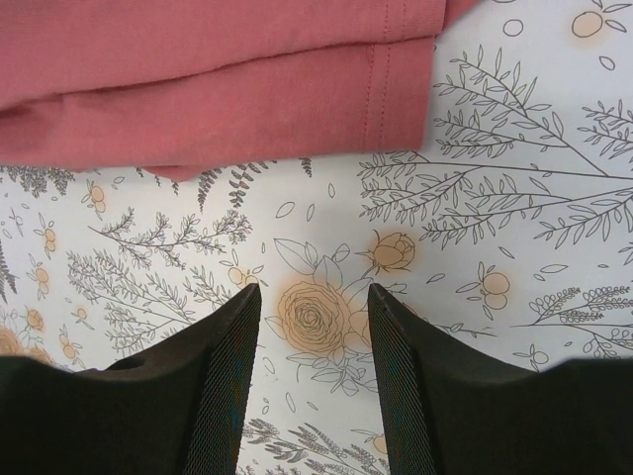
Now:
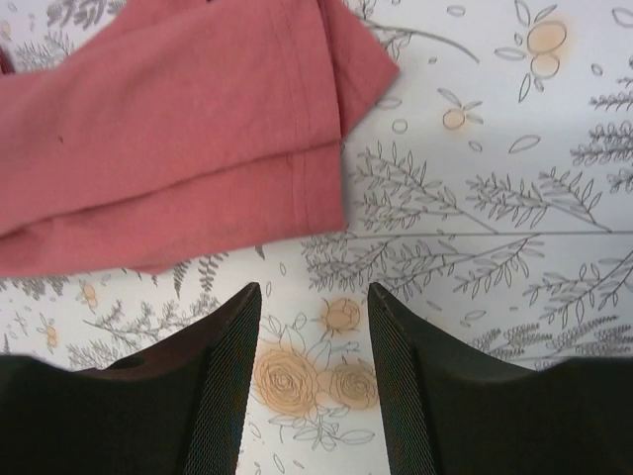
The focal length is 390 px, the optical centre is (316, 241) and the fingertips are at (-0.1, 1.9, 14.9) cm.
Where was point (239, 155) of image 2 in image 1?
[310, 37]
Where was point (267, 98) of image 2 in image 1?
out of view
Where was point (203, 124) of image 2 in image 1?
out of view
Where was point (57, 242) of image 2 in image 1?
[67, 127]
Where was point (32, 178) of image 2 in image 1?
[41, 44]
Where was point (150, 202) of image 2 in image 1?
[187, 86]
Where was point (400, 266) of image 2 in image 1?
[475, 202]
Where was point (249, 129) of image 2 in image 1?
[328, 4]
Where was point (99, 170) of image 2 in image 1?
[126, 42]
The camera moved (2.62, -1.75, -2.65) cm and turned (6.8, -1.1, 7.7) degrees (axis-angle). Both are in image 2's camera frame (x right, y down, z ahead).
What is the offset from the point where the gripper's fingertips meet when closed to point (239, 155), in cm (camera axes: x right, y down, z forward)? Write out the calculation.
In image 1: (310, 37)
Lens distortion: small
Corrected for the turn = (310, 37) rotated by (-6.8, 1.1, -7.7) degrees = (295, 95)
Disparity in y = 95 - 155 = -60 px
Pixels from centre = 95 - 241 = -146 px
Depth = (focal length * move down - pixels from centre * move ahead) / disparity = (390 * (-1.75) - (-146) * (-2.65)) / (-60) = (-682.5 - 386.9) / (-60) = -1069.4 / (-60) = 17.8 cm
Right of the camera = (x - centre x) * depth / focal length = (239 - 316) * 17.8 / 390 = -3.5 cm
Down from the camera = (y - centre y) * depth / focal length = (155 - 241) * 17.8 / 390 = -3.9 cm
Offset = (right, down, depth) - fingertips = (-3.5, -3.9, 17.8) - (-0.1, 1.9, 14.9) = (-3.4, -5.8, 2.9) cm
Between the fingers? no
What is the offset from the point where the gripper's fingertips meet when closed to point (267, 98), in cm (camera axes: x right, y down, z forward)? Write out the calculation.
In image 1: out of view, so can't triangulate
Depth ~ 16.9 cm
Right of the camera = (x - centre x) * depth / focal length = (267 - 316) * 16.9 / 390 = -2.1 cm
Down from the camera = (y - centre y) * depth / focal length = (98 - 241) * 16.9 / 390 = -6.2 cm
Offset = (right, down, depth) - fingertips = (-2.1, -6.2, 16.9) - (-0.1, 1.9, 14.9) = (-2.0, -8.1, 2.0) cm
Between the fingers? no
